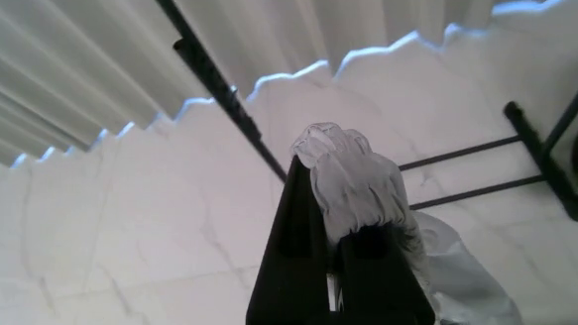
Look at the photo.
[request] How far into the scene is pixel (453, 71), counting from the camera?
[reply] Somewhere near 120 centimetres.
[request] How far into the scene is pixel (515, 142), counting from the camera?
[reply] Somewhere near 99 centimetres.
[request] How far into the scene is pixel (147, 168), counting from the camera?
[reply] Somewhere near 145 centimetres.
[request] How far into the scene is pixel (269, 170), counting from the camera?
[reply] Somewhere near 124 centimetres.
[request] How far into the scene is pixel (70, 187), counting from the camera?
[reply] Somewhere near 155 centimetres.
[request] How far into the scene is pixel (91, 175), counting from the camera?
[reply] Somewhere near 154 centimetres.
